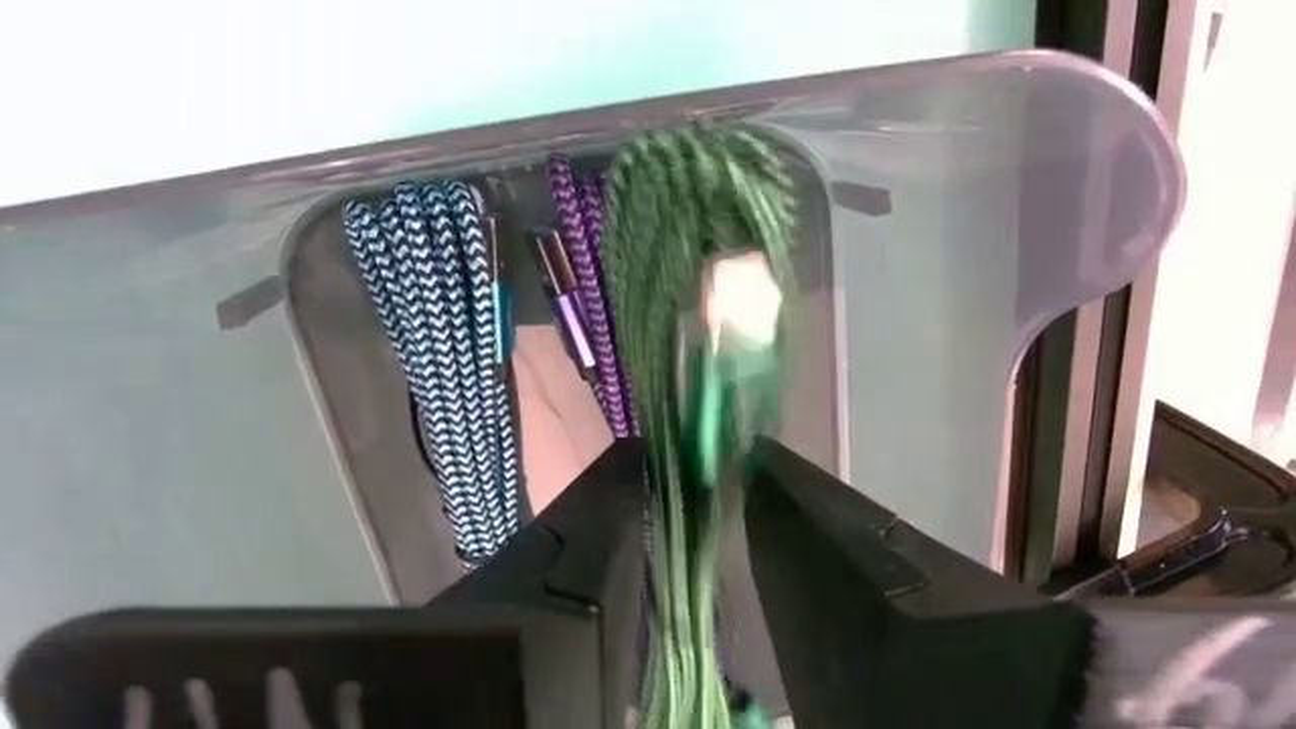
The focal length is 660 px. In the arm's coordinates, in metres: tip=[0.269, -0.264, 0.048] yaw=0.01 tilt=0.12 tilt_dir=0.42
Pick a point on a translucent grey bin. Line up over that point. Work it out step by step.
Translucent grey bin: pixel (217, 478)
Where the gripper would land: (708, 473)
Offset right in the picture ≈ -0.105 m
Offset up in the picture ≈ -0.021 m
Picture right, in the arm's axes = (cos(yaw), sin(yaw)) = (cos(0.01), sin(0.01)) = (1.000, 0.010)
Picture up, in the arm's axes = (-sin(yaw), cos(yaw)) = (-0.010, 1.000)
Move = offset right · picture right + offset up · picture up = -0.105 · (1.000, 0.010) + (-0.021) · (-0.010, 1.000) = (-0.105, -0.022) m
New position = tip + move = (0.269, -0.264) + (-0.105, -0.022) = (0.164, -0.286) m
Length of the move = √((-0.105)² + (-0.022)²) = 0.107 m
Lined up before the move (within 0.02 m)? 0.107 ≥ 0.02, so no
